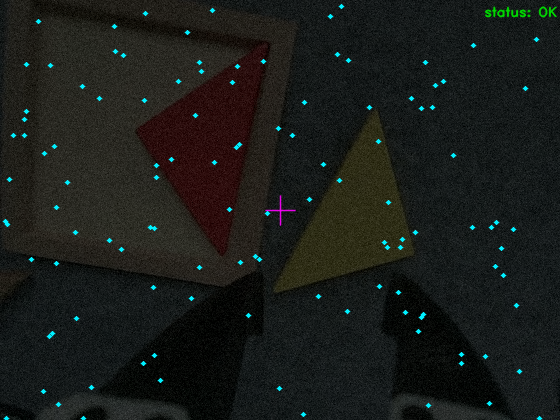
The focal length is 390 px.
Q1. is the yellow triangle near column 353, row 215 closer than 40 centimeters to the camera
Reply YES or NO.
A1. YES

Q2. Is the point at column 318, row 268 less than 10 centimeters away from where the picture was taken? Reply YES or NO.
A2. NO

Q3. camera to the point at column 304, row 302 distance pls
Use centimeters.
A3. 19.9 centimeters

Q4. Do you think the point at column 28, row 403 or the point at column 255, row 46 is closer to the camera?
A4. the point at column 255, row 46

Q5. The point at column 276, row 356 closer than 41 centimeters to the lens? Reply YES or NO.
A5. YES

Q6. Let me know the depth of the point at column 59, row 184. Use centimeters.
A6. 18.9 centimeters

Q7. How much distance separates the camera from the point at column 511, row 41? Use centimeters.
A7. 17.1 centimeters

